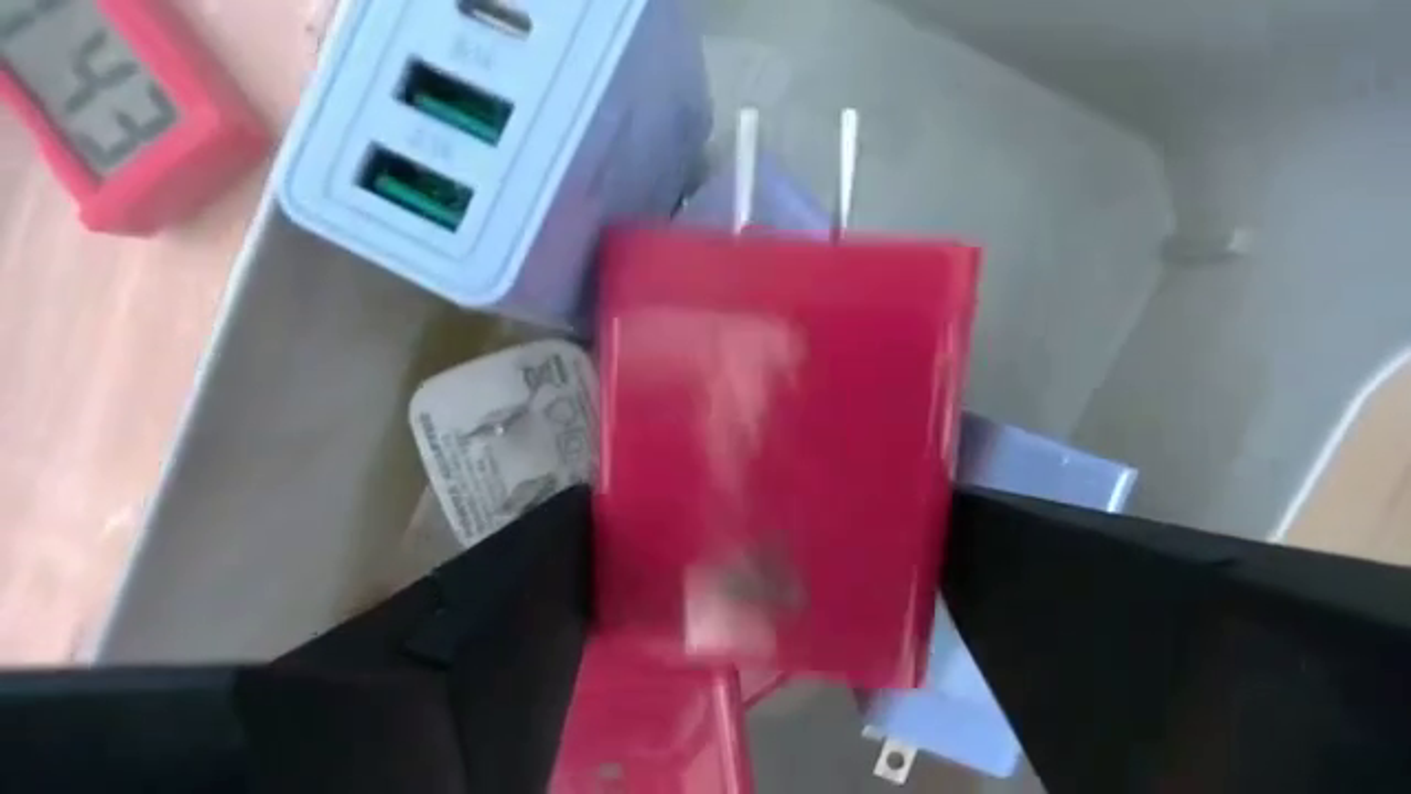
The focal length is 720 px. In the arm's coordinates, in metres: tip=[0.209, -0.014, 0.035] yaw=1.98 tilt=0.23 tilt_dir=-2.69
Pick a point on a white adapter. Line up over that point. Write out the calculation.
White adapter: pixel (503, 451)
Spot straight below the gripper: (772, 517)
Error right in the image ≈ -0.043 m
Error up in the image ≈ 0.010 m
Image right, in the arm's axes = (cos(yaw), sin(yaw)) = (cos(1.98), sin(1.98)) = (-0.398, 0.917)
Image up, in the arm's axes = (-sin(yaw), cos(yaw)) = (-0.917, -0.398)
Move = error right * image right + error up * image up = -0.043 * (-0.398, 0.917) + 0.010 * (-0.917, -0.398) = (0.008, -0.043) m
New position = tip + move = (0.209, -0.014) + (0.008, -0.043) = (0.217, -0.057) m
Distance to move = sqrt(0.008^2 + (-0.043)^2) = 0.044 m
Lined up to begin with (within 0.02 m)? 0.044 >= 0.02, so no
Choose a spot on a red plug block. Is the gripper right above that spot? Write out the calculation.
Red plug block: pixel (772, 420)
Spot straight below the gripper: (772, 517)
Error right in the image ≈ -0.002 m
Error up in the image ≈ 0.018 m
Image right, in the arm's axes = (cos(yaw), sin(yaw)) = (cos(1.98), sin(1.98)) = (-0.398, 0.917)
Image up, in the arm's axes = (-sin(yaw), cos(yaw)) = (-0.917, -0.398)
Move = error right * image right + error up * image up = -0.002 * (-0.398, 0.917) + 0.018 * (-0.917, -0.398) = (-0.016, -0.009) m
New position = tip + move = (0.209, -0.014) + (-0.016, -0.009) = (0.193, -0.023) m
Distance to move = sqrt((-0.016)^2 + (-0.009)^2) = 0.018 m
Lined up (within 0.02 m)? 0.018 < 0.02, so yes
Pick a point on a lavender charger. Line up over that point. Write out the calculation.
Lavender charger: pixel (497, 155)
Spot straight below the gripper: (772, 517)
Error right in the image ≈ -0.032 m
Error up in the image ≈ 0.048 m
Image right, in the arm's axes = (cos(yaw), sin(yaw)) = (cos(1.98), sin(1.98)) = (-0.398, 0.917)
Image up, in the arm's axes = (-sin(yaw), cos(yaw)) = (-0.917, -0.398)
Move = error right * image right + error up * image up = -0.032 * (-0.398, 0.917) + 0.048 * (-0.917, -0.398) = (-0.031, -0.048) m
New position = tip + move = (0.209, -0.014) + (-0.031, -0.048) = (0.178, -0.062) m
Distance to move = sqrt((-0.031)^2 + (-0.048)^2) = 0.057 m
Lined up to begin with (within 0.02 m)? 0.057 >= 0.02, so no
